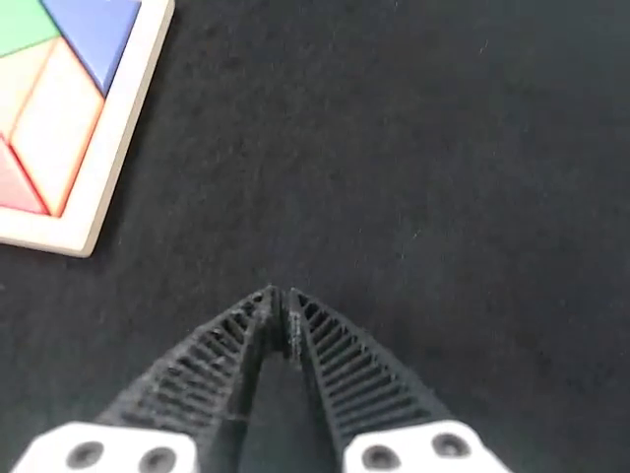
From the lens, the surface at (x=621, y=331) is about 175 millimetres away.
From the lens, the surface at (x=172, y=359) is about 95 millimetres away.
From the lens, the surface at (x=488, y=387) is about 160 millimetres away.
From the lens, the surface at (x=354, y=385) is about 92 millimetres away.
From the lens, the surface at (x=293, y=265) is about 163 millimetres away.
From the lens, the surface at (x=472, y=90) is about 201 millimetres away.
